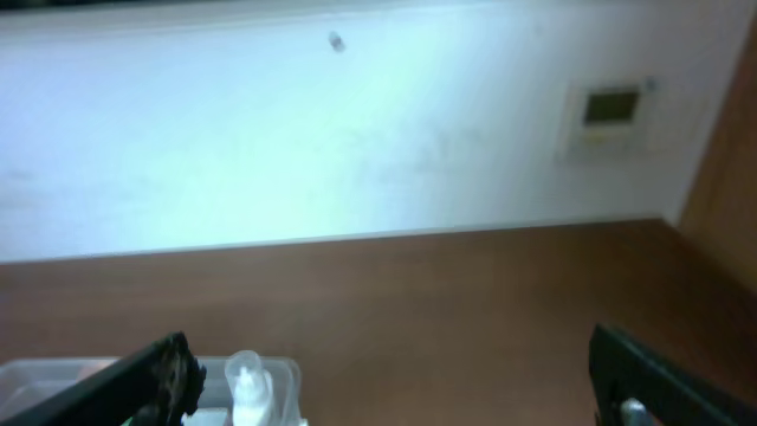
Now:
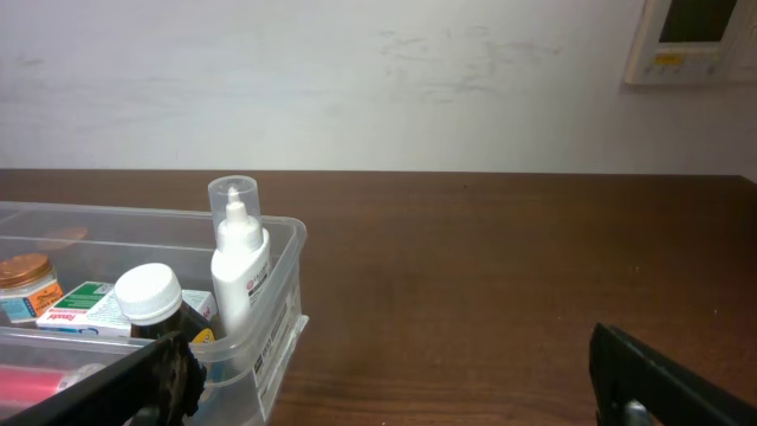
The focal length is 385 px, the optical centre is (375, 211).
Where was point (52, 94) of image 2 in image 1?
[44, 196]
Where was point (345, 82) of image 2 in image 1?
[316, 170]
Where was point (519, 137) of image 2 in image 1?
[472, 202]
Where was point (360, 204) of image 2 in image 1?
[338, 281]
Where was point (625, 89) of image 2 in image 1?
[557, 160]
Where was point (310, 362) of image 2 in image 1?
out of view
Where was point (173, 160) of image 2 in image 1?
[164, 242]
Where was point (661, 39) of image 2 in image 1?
[584, 124]
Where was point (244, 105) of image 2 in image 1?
[226, 194]
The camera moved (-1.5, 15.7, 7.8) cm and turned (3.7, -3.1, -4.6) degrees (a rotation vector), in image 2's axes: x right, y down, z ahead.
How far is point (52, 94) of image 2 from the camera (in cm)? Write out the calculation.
In image 1: (44, 196)
Lens distortion: small
Without the rotation = (44, 196) rotated by (-3.7, 3.1, 4.6) degrees = (81, 196)
Disparity in y = 196 − 94 = 102 px
Pixels from centre = 196 − 211 = -15 px
Depth = (focal length × move down − pixels from centre × move ahead) / disparity = (385 × 15.7 − (-15) × 7.8) / 102 = (6044.5 − (-117)) / 102 = 6161.5 / 102 = 60.4 cm
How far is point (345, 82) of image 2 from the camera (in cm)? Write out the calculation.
In image 1: (316, 170)
Lens distortion: small
Without the rotation = (316, 170) rotated by (-3.7, 3.1, 4.6) degrees = (340, 191)
Disparity in y = 191 − 82 = 109 px
Pixels from centre = 191 − 211 = -20 px
Depth = (focal length × move down − pixels from centre × move ahead) / disparity = (385 × 15.7 − (-20) × 7.8) / 109 = (6044.5 − (-156)) / 109 = 6200.5 / 109 = 56.9 cm
